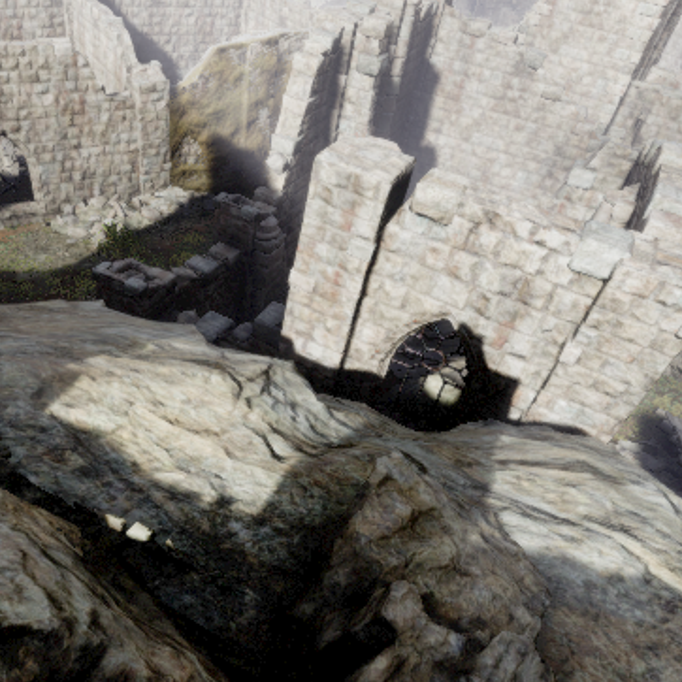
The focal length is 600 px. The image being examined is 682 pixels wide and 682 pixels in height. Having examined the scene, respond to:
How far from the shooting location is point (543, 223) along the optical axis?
962 centimetres

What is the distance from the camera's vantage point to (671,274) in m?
9.01

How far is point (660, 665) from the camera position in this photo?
15.0 ft

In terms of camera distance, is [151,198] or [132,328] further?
[151,198]

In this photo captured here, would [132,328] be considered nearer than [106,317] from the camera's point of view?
Yes

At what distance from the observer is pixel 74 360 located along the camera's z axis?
5954mm

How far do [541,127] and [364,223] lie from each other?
1982cm

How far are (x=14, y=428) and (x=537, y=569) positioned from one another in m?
4.65

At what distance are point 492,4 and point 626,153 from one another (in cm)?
6146

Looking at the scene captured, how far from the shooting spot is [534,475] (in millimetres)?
6262

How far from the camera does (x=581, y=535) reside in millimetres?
5422

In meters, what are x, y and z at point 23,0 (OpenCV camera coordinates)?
(-14.75, -15.49, 27.96)

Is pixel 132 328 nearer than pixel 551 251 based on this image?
Yes

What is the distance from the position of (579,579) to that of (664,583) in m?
0.78

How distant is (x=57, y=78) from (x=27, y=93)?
3.97 ft

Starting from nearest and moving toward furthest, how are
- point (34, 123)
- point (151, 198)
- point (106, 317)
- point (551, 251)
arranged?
point (106, 317) → point (551, 251) → point (34, 123) → point (151, 198)

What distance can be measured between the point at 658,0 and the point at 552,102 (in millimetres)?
5927

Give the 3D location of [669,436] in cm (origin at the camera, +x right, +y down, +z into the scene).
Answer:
(818, 254, 1633)

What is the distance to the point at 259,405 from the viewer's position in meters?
6.11

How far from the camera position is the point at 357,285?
10696 millimetres

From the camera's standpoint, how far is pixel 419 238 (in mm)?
10234

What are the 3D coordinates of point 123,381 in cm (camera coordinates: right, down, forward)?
(-218, 41, 576)

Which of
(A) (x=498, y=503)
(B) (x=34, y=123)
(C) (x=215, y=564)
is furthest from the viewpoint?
(B) (x=34, y=123)
